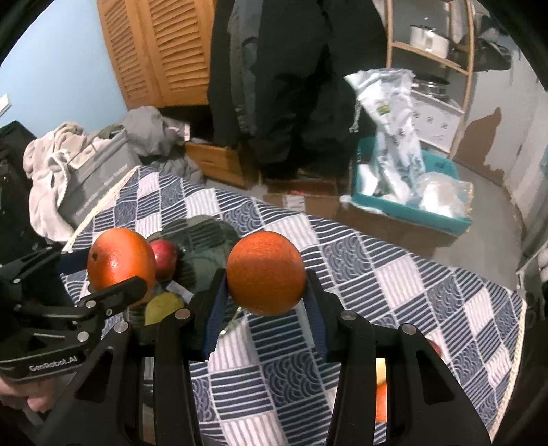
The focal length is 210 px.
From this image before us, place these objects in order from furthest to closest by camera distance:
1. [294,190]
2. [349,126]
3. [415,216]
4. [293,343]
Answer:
[294,190] > [349,126] > [415,216] > [293,343]

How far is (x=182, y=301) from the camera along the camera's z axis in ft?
0.957

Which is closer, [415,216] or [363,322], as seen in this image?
[363,322]

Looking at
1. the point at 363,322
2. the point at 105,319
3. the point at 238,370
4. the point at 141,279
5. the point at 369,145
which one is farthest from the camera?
the point at 369,145

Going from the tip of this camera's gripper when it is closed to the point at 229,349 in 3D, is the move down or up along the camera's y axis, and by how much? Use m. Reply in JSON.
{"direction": "down", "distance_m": 0.138}

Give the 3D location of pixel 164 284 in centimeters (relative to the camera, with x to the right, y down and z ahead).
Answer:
(-18.4, 11.5, 34.5)

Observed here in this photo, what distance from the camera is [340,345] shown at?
2.40 inches

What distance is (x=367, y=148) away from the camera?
540 mm

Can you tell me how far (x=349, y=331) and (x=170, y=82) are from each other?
967mm

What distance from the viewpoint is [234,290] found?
103mm

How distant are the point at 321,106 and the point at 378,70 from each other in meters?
0.208

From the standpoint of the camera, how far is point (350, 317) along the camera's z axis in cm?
7.1

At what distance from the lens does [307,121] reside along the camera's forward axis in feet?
1.863

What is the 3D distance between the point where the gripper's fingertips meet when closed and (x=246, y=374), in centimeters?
19.1

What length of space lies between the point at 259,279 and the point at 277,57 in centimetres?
49.6

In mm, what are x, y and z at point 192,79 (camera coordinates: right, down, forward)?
(-271, -534, 627)

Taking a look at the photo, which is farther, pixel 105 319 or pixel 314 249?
pixel 314 249

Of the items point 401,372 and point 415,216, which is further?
point 415,216

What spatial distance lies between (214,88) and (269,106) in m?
0.218

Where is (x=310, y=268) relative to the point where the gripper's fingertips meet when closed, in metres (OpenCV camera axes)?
(0.069, 0.035, 0.188)

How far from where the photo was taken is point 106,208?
1.562 ft

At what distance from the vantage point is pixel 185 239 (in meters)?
0.403

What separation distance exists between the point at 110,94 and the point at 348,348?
1.373 metres

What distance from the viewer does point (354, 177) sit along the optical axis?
19.95 inches

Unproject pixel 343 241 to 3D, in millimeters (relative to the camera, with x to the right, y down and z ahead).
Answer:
(133, 33, 343)

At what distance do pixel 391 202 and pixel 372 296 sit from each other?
0.787 feet

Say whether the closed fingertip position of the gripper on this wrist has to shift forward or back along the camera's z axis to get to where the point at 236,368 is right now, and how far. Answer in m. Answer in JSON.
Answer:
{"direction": "forward", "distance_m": 0.100}
